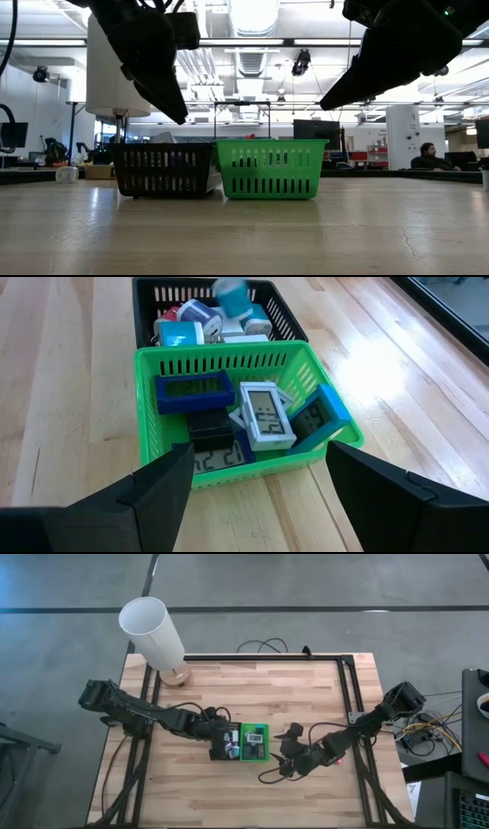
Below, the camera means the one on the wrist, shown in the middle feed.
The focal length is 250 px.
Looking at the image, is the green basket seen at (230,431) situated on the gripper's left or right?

left

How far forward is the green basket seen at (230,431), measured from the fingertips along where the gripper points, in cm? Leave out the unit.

8.0

